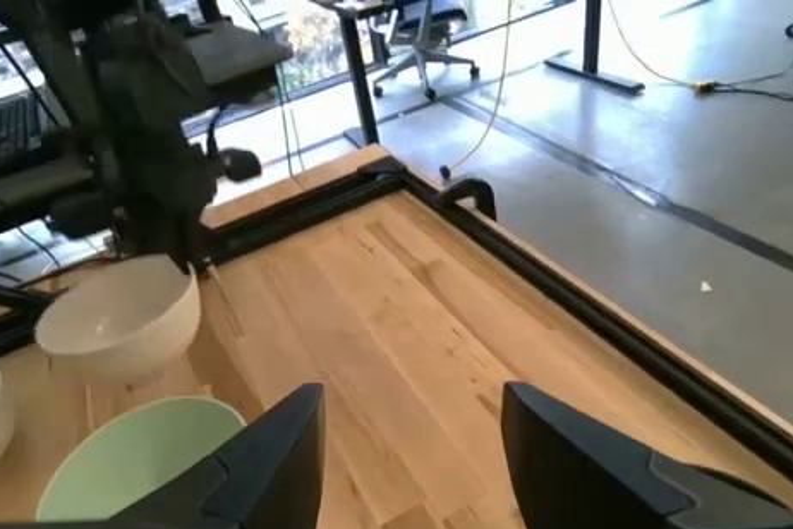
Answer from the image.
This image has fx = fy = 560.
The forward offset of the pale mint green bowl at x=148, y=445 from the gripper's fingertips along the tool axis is 29.8 centimeters.
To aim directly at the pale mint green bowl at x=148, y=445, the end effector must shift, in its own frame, down.
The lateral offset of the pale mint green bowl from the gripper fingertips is 19.3 centimeters left.
